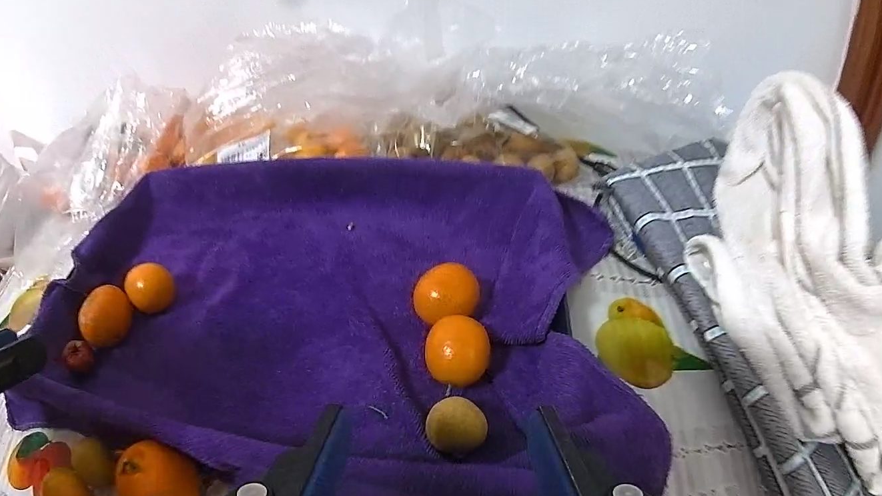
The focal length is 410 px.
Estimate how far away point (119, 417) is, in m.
0.144
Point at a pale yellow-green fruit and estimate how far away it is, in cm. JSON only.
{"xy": [632, 345], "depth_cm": 21.6}
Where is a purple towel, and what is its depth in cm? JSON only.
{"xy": [295, 264], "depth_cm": 24.7}
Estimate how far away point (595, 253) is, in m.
0.259
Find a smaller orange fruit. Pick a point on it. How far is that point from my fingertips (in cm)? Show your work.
Where the fingertips would meet: at (442, 423), depth ≈ 12.9 cm
Smaller orange fruit: at (458, 342), depth ≈ 18.1 cm
Forward = object depth − fingertip depth = 18.1 − 12.9 = 5.2 cm
Right of the fingertips ≈ 0.7 cm
Down from the fingertips ≈ -2.2 cm
Straight-line distance = √(forward² + right² + down²) = √(5.2² + 0.7² + (-2.2)²) = 5.7 cm
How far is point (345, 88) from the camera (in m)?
0.294
